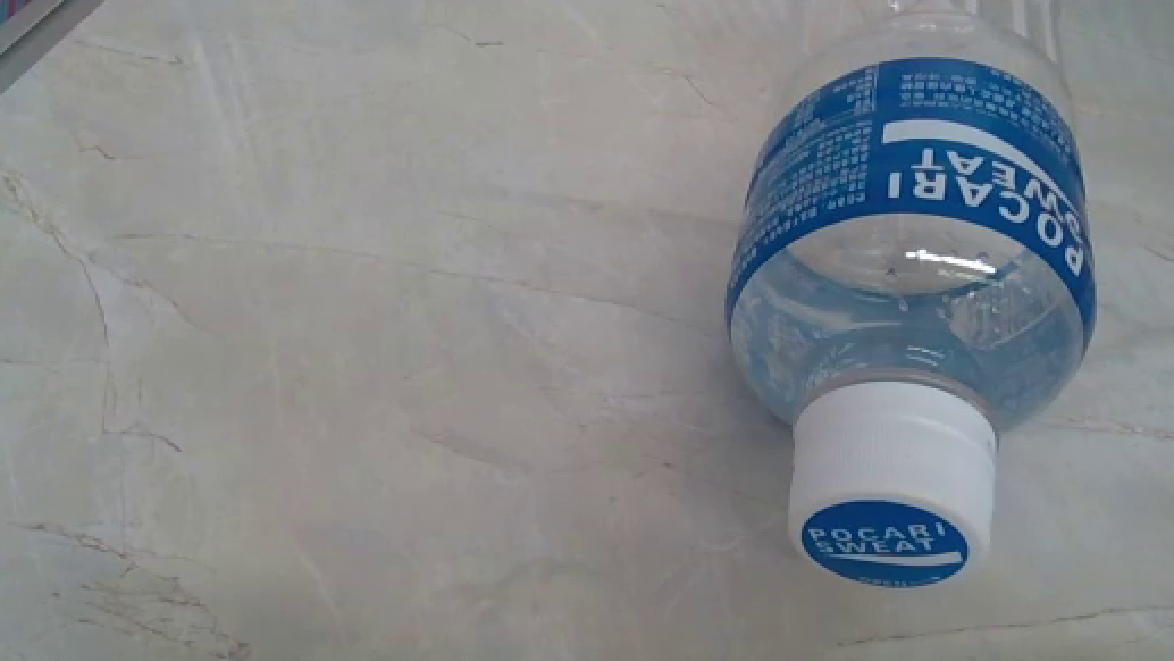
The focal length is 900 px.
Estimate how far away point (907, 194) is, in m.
0.141
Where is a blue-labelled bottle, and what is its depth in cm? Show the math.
Pixel: (909, 305)
Opposite edges: (736, 249), (1091, 249)
Apparent span = 1091 - 736 = 355 px
Real span ≈ 5.8 cm
Depth = focal length · real span / apparent span = 900 · 5.8 / 355 = 14.7 cm
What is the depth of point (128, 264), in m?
0.217
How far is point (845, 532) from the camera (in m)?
0.136
